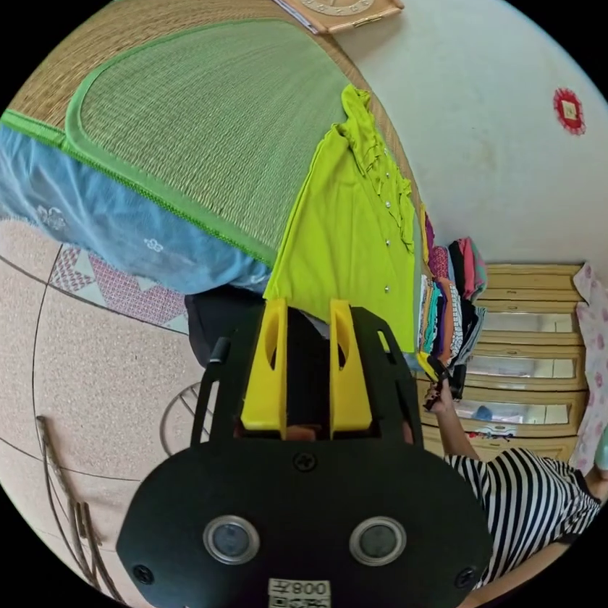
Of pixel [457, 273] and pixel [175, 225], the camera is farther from pixel [457, 273].
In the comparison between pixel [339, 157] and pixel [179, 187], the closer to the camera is pixel [179, 187].
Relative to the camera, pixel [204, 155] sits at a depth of 16.6 centimetres.
